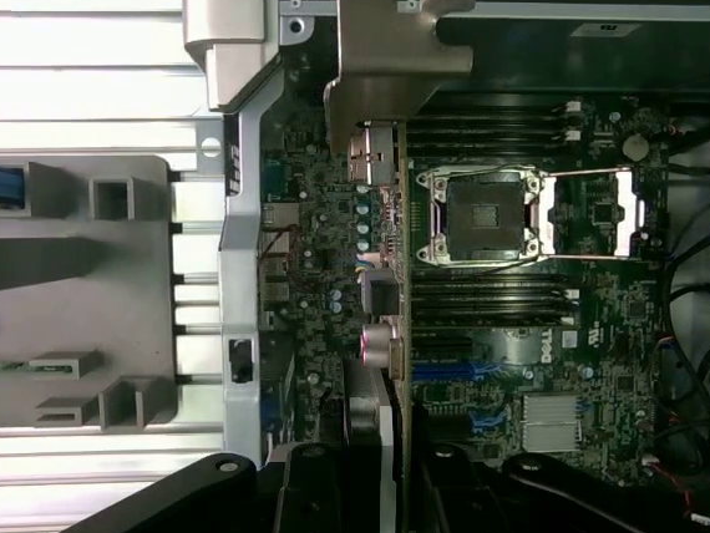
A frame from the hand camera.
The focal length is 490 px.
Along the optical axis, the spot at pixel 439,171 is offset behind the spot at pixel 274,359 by 6.5 centimeters.
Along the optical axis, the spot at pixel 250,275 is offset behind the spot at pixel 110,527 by 13.5 centimeters.
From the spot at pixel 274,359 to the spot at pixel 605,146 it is 28.8 centimeters.
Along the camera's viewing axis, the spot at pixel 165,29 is 36.6 centimeters out.
